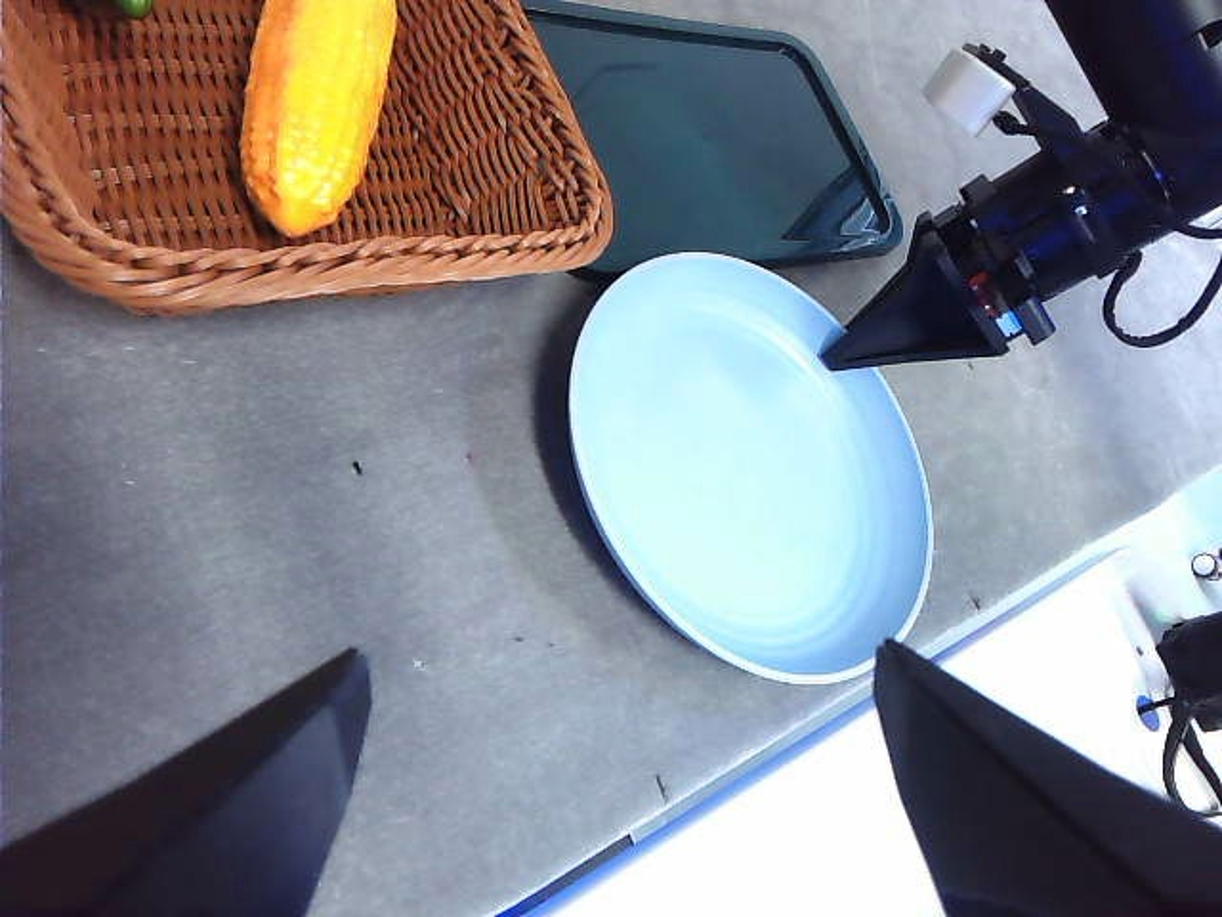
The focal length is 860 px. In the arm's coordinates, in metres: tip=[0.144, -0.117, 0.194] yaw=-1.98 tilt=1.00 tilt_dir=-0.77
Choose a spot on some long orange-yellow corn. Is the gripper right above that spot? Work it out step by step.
Long orange-yellow corn: pixel (317, 96)
Where the gripper would land: (344, 841)
Gap right in the picture: about -0.060 m
Gap up in the picture: about 0.218 m
Picture right, in the arm's axes = (cos(yaw), sin(yaw)) = (cos(-1.98), sin(-1.98)) = (-0.398, -0.917)
Picture up, in the arm's axes = (-sin(yaw), cos(yaw)) = (0.917, -0.398)
Move = gap right * picture right + gap up * picture up = -0.060 * (-0.398, -0.917) + 0.218 * (0.917, -0.398) = (0.224, -0.032) m
Goal = tip + move = (0.144, -0.117) + (0.224, -0.032) = (0.368, -0.149) m
Length of the move = sqrt(0.224^2 + (-0.032)^2) = 0.226 m
Lined up (within 0.02 m)? 0.226 >= 0.02, so no
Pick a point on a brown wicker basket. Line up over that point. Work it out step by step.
Brown wicker basket: pixel (480, 191)
Where the gripper would land: (344, 841)
Gap right in the picture: about 0.007 m
Gap up in the picture: about 0.242 m
Picture right, in the arm's axes = (cos(yaw), sin(yaw)) = (cos(-1.98), sin(-1.98)) = (-0.398, -0.917)
Picture up, in the arm's axes = (-sin(yaw), cos(yaw)) = (0.917, -0.398)
Move = gap right * picture right + gap up * picture up = 0.007 * (-0.398, -0.917) + 0.242 * (0.917, -0.398) = (0.219, -0.103) m
Goal = tip + move = (0.144, -0.117) + (0.219, -0.103) = (0.363, -0.220) m
Length of the move = sqrt(0.219^2 + (-0.103)^2) = 0.242 m
Already lined up (within 0.02 m)? 0.242 >= 0.02, so no
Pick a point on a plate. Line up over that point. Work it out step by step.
Plate: pixel (745, 478)
Where the gripper would land: (344, 841)
Gap right in the picture: about 0.156 m
Gap up in the picture: about 0.163 m
Picture right, in the arm's axes = (cos(yaw), sin(yaw)) = (cos(-1.98), sin(-1.98)) = (-0.398, -0.917)
Picture up, in the arm's axes = (-sin(yaw), cos(yaw)) = (0.917, -0.398)
Move = gap right * picture right + gap up * picture up = 0.156 * (-0.398, -0.917) + 0.163 * (0.917, -0.398) = (0.087, -0.208) m
Goal = tip + move = (0.144, -0.117) + (0.087, -0.208) = (0.231, -0.325) m
Length of the move = sqrt(0.087^2 + (-0.208)^2) = 0.225 m
Already lined up (within 0.02 m)? 0.225 >= 0.02, so no
